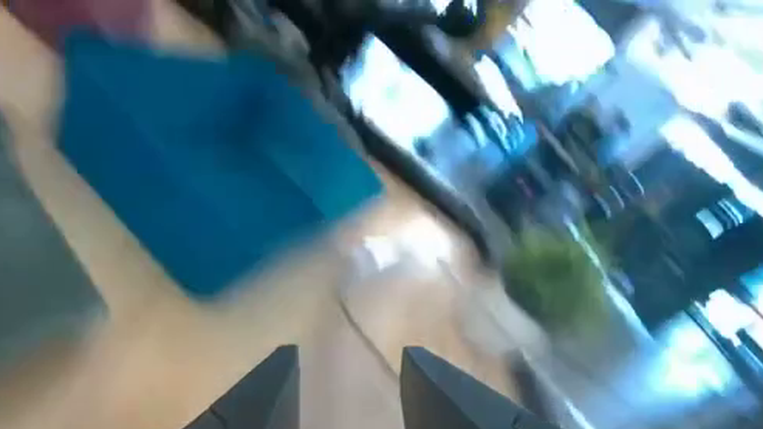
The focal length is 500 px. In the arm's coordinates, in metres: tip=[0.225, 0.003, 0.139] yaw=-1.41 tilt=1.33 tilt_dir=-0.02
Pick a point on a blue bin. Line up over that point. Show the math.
Blue bin: pixel (205, 147)
Where the gripper would land: below the picture
Offset right in the picture: about -0.024 m
Offset up in the picture: about 0.367 m
Picture right, in the arm's axes = (cos(yaw), sin(yaw)) = (cos(-1.41), sin(-1.41)) = (0.160, -0.987)
Picture up, in the arm's axes = (-sin(yaw), cos(yaw)) = (0.987, 0.160)
Move = offset right * picture right + offset up * picture up = -0.024 * (0.160, -0.987) + 0.367 * (0.987, 0.160) = (0.358, 0.082) m
Goal = tip + move = (0.225, 0.003) + (0.358, 0.082) = (0.583, 0.085) m
Distance to move = sqrt(0.358^2 + 0.082^2) = 0.367 m
Already lined up (within 0.02 m)? 0.367 >= 0.02, so no
